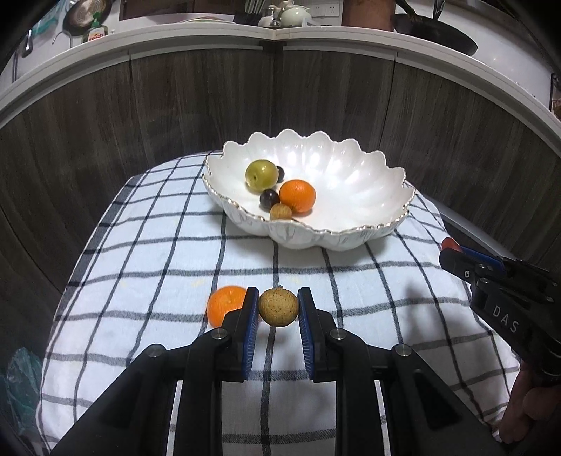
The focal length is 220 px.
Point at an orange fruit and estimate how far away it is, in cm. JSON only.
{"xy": [297, 193], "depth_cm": 26.1}
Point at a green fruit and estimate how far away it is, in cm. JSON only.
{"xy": [262, 173], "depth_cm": 29.4}
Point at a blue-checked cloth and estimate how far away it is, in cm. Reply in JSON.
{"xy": [162, 247], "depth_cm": 24.0}
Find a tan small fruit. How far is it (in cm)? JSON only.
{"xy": [277, 303], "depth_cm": 10.5}
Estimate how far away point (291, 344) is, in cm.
16.7
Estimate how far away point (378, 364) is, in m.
0.061
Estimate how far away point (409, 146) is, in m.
0.423
